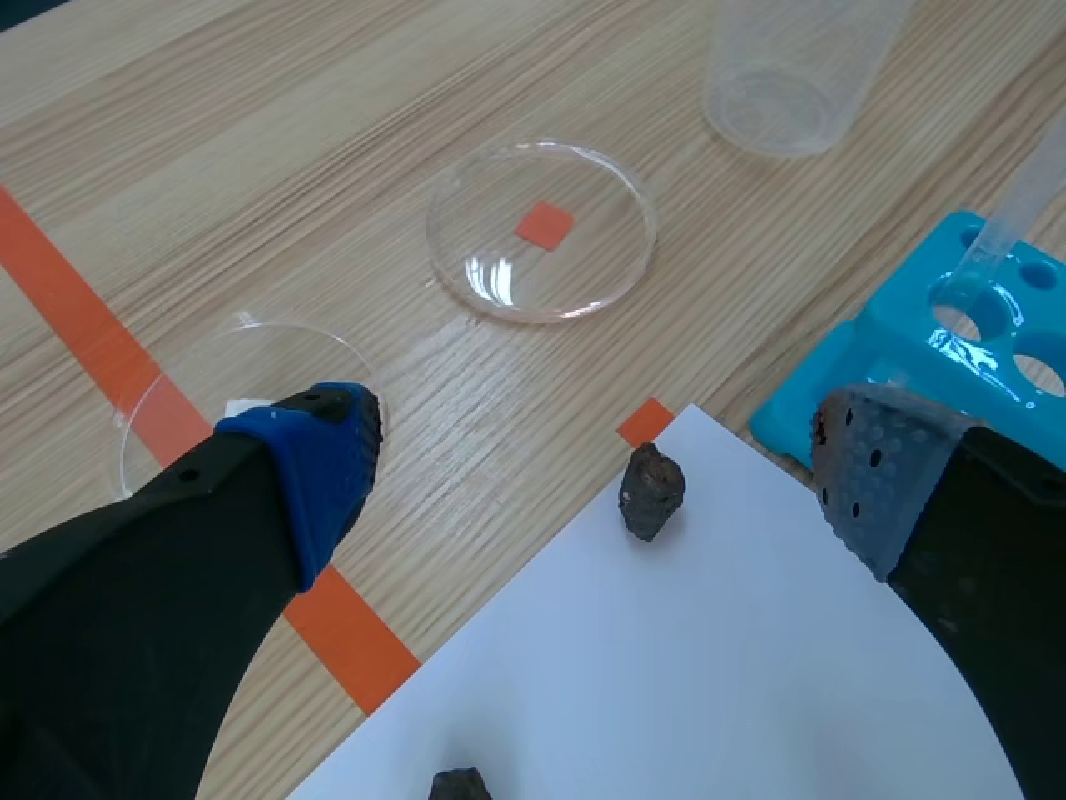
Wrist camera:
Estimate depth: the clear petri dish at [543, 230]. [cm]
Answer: 26.6 centimetres
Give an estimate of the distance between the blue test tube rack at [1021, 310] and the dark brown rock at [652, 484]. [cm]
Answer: 10.2 centimetres
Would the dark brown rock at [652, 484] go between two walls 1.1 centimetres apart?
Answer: no
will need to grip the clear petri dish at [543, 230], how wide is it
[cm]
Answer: 9.3 centimetres
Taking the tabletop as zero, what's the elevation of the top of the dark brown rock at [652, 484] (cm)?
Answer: 2.1 centimetres
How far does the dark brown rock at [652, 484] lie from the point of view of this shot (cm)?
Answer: 19.2 centimetres
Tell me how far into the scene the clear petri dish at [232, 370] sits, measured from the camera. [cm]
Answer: 23.7 centimetres
